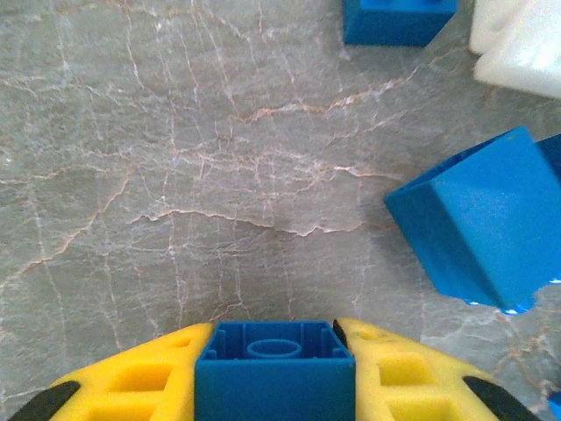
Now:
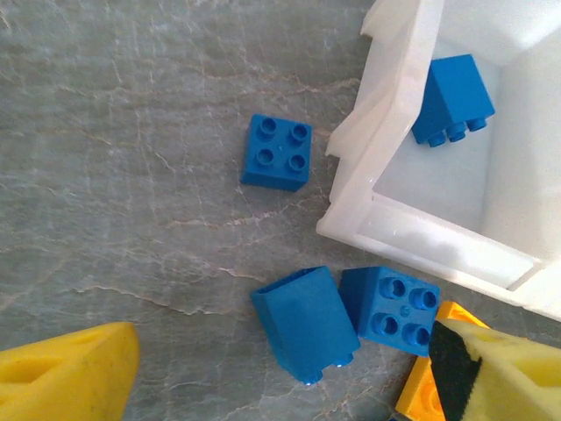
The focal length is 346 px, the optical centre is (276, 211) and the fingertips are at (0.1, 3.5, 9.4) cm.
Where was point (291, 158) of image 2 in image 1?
out of view
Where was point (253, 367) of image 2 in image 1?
[404, 300]
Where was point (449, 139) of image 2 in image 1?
out of view
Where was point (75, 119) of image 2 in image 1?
out of view
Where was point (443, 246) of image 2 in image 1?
out of view
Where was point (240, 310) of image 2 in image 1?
[373, 223]
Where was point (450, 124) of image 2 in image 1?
out of view
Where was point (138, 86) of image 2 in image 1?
out of view
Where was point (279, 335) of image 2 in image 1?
[462, 241]
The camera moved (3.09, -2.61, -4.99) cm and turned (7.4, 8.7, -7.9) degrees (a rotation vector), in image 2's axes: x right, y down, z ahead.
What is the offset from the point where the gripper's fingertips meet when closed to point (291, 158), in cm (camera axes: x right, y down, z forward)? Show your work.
Match in image 1: out of view, so can't triangulate
Estimated depth ≈ 16.8 cm
Right of the camera = (x - centre x) · depth / focal length = (291 - 276) · 16.8 / 346 = 0.7 cm
Down from the camera = (y - centre y) · depth / focal length = (158 - 211) · 16.8 / 346 = -2.6 cm
From the fingertips = (right, down, depth) - fingertips = (0.7, -2.6, 16.8) - (0.1, 3.5, 9.4) = (0.6, -6.1, 7.4) cm
Is that point where the fingertips would close? no
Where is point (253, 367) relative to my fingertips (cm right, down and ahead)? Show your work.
Match in image 1: (404, 300)
Lens distortion: small
Corrected for the turn = (404, 300) rotated by (-7.4, -8.7, 7.9) degrees = (335, 358)
Shift in x = 335 - 253 = 82 px
Pixels from centre = 335 - 276 = 59 px
Depth = (focal length · move right - pixels from centre · move ahead) / shift = (346 · 3.09 - 59 · (-4.99)) / 82 = (1069.14 - (-294.41)) / 82 = 1363.55 / 82 = 16.6 cm
Right of the camera = (x - centre x) · depth / focal length = (253 - 276) · 16.6 / 346 = -1.1 cm
Down from the camera = (y - centre y) · depth / focal length = (367 - 211) · 16.6 / 346 = 7.5 cm
From the fingertips = (right, down, depth) - fingertips = (-1.1, 7.5, 16.6) - (0.1, 3.5, 9.4) = (-1.2, 4.0, 7.2) cm
Is that point where the fingertips would close? no
